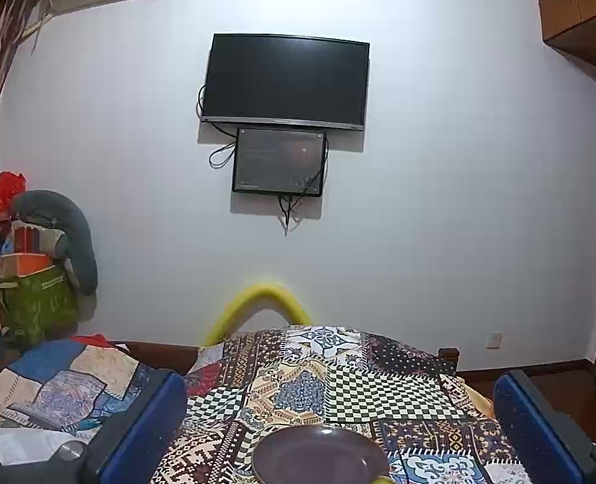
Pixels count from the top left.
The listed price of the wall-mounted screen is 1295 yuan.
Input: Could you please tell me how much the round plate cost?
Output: Can't tell from the photo.
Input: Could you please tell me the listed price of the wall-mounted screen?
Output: 1295 yuan.
Input: Estimate the camera's range to the round dark purple plate at pixel column 319, row 463. Report lengths in millimeters.
Output: Estimated at 471 millimeters.
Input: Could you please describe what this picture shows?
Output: A robot gripper's view of a room with a dark plate on a patchwork cloth, a yellow arch behind it, and a screen mounted on a pale wall above.
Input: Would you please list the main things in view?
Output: Screen, wall box, cables, patchwork cloth, plate, yellow arch, bags, gripper jaws.
